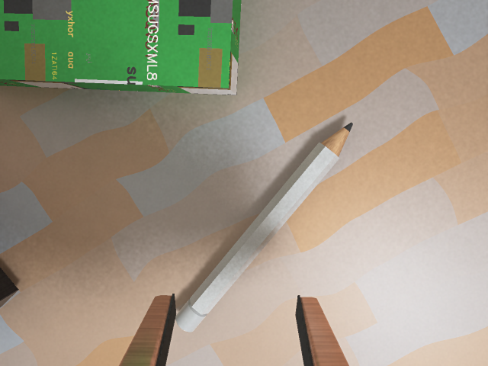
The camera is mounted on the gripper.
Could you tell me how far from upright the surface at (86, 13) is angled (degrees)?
90
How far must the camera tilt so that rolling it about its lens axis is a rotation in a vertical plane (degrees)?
81
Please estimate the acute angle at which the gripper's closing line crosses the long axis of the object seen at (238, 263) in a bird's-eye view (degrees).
53
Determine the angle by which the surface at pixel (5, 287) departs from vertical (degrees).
14
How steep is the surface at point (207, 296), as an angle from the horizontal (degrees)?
1
